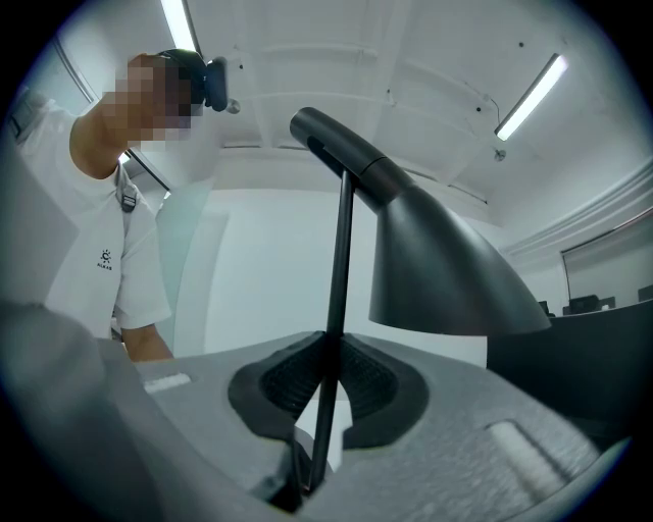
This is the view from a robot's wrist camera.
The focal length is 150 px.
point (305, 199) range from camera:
1.71 meters
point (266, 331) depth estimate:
1.30 meters
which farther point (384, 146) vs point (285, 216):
Point (384, 146)
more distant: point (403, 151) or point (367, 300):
Point (403, 151)
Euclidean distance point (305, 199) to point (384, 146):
1.59 meters
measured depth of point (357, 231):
1.62 meters
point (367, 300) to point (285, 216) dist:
1.23 meters
